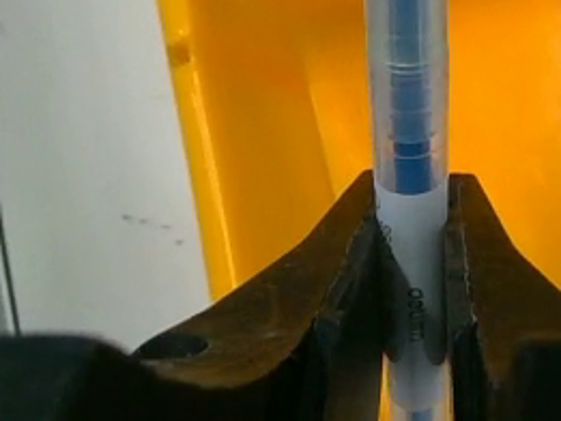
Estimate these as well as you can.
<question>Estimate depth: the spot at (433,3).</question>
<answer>99 millimetres</answer>
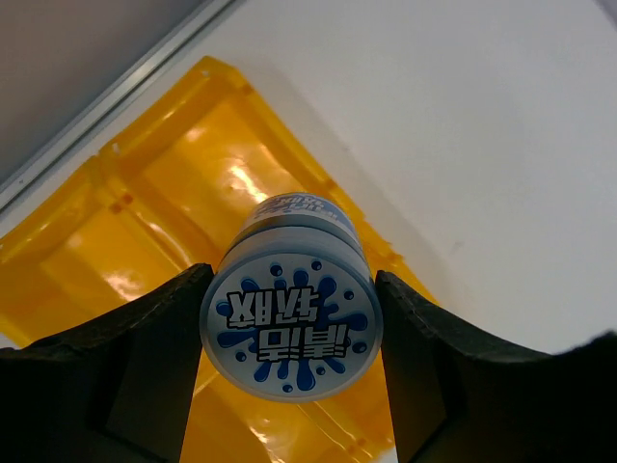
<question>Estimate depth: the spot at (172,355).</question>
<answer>105 millimetres</answer>
